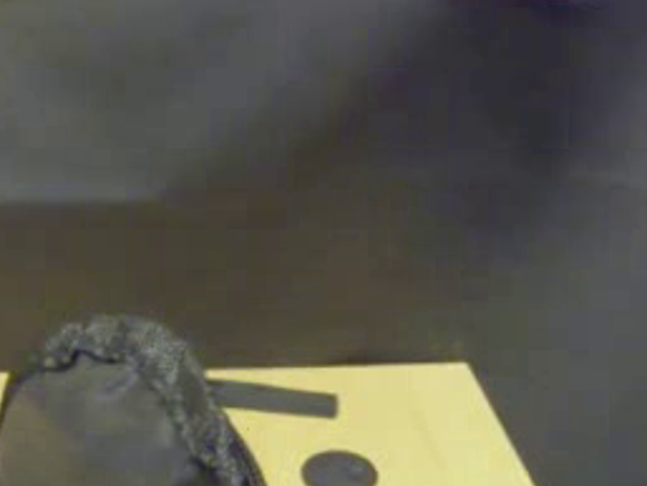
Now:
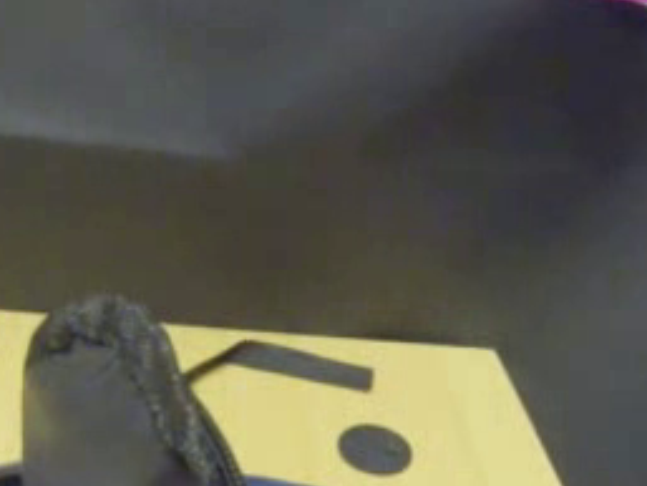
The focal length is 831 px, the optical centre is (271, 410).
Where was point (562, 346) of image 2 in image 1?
[528, 350]
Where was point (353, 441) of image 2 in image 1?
[317, 468]
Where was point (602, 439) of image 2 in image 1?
[589, 442]
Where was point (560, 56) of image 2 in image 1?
[475, 55]
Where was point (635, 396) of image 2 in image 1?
[615, 394]
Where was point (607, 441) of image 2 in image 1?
[595, 444]
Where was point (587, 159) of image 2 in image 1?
[520, 157]
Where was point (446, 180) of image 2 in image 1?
[379, 195]
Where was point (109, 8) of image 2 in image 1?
[21, 65]
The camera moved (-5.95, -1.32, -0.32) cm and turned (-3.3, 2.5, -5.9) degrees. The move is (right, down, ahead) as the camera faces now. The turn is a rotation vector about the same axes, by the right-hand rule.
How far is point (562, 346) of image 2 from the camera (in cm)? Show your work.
In image 1: (528, 350)
Lens distortion: too large to triangulate
Depth ≈ 72.4 cm
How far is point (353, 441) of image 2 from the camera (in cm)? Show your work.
In image 1: (317, 468)
Lens distortion: too large to triangulate
Depth ≈ 65.0 cm
